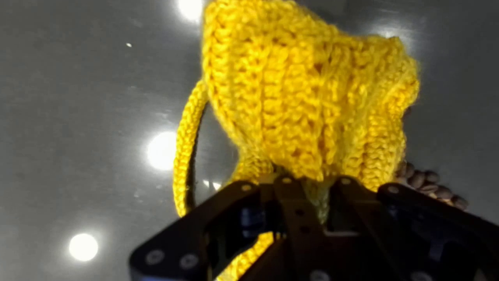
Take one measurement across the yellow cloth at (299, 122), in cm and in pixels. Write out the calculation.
Actual size ≈ 13.9 cm
Edge pixels: (189, 98), (404, 146)
Size in pixels = √((404 - 189)² + (146 - 98)²) = 220 px
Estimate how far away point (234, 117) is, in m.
0.15
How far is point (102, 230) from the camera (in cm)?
22.3
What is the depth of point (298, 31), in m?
0.13
